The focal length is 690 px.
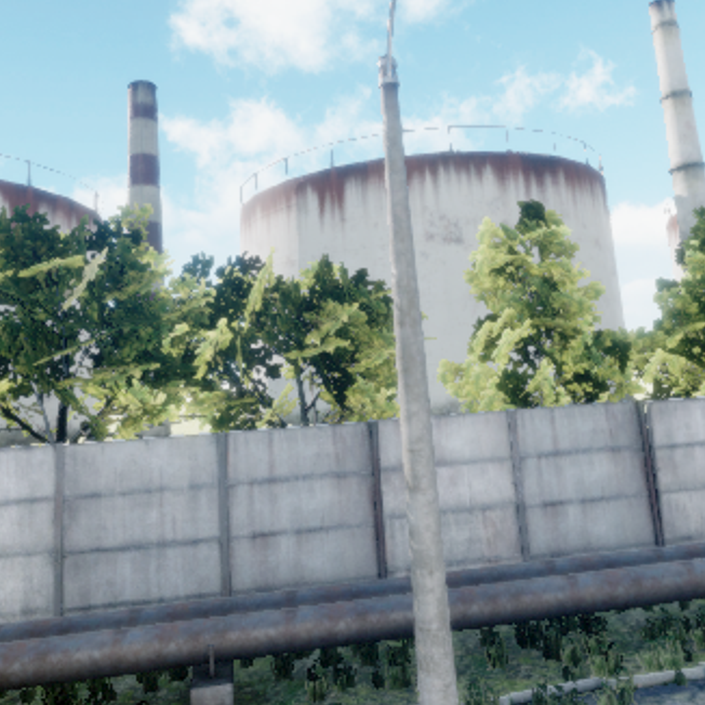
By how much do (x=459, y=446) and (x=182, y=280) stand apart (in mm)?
8770

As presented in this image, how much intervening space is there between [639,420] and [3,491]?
41.0 ft

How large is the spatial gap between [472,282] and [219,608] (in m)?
10.8

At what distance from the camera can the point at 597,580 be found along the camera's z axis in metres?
11.5

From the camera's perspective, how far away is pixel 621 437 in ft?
48.9

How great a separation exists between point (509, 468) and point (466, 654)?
366cm

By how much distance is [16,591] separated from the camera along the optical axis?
12.7 m

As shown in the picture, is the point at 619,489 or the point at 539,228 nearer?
the point at 619,489

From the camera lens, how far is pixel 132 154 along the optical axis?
7163 centimetres

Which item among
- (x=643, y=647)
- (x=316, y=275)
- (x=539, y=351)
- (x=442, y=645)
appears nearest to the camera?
(x=442, y=645)

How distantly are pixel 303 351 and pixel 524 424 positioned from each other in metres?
5.35

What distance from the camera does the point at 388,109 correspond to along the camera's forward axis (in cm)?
923

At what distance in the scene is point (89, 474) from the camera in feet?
42.1

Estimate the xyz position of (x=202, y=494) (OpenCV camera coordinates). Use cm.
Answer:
(-278, 252, 1320)

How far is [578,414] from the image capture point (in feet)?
48.4

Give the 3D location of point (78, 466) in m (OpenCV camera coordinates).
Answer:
(-4.94, 1.96, 12.81)

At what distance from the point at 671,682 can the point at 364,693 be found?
439 centimetres

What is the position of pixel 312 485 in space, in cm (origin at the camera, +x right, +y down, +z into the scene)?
(-77, 242, 1357)

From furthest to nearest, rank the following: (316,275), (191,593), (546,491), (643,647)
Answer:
(316,275) → (546,491) → (191,593) → (643,647)

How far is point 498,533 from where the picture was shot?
47.0 feet

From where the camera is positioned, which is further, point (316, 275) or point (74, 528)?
point (316, 275)

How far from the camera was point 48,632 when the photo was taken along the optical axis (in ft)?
35.6

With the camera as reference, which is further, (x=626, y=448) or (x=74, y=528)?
(x=626, y=448)
